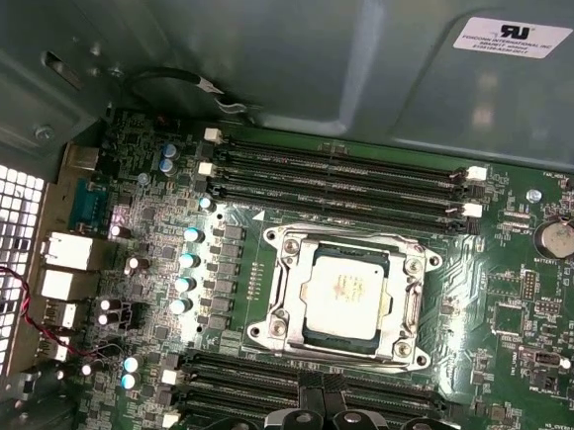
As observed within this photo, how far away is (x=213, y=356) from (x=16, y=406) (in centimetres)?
10.1

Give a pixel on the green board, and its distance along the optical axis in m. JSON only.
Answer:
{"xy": [529, 307], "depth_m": 0.215}

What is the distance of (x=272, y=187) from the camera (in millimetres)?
231

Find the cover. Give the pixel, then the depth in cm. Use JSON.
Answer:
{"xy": [409, 301], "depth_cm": 21.4}

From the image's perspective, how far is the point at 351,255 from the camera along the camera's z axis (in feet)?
0.721

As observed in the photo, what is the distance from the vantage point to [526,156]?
21.7 centimetres

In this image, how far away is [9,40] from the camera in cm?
13.6

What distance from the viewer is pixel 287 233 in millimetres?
225

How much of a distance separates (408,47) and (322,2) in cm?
3.5

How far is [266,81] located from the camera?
0.620 ft

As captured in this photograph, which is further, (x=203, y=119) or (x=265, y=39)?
(x=203, y=119)

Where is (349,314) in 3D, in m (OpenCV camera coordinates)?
(0.034, 0.055, 0.213)

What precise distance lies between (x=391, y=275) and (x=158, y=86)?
6.25 inches

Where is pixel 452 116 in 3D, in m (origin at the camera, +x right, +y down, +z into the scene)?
(0.078, -0.047, 0.183)

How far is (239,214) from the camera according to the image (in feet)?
0.759

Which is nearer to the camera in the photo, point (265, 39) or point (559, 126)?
point (265, 39)

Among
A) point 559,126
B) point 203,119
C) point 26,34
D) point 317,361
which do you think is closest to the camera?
point 26,34

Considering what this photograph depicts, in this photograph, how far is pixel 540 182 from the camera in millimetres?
225

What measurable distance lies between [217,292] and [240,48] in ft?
0.427
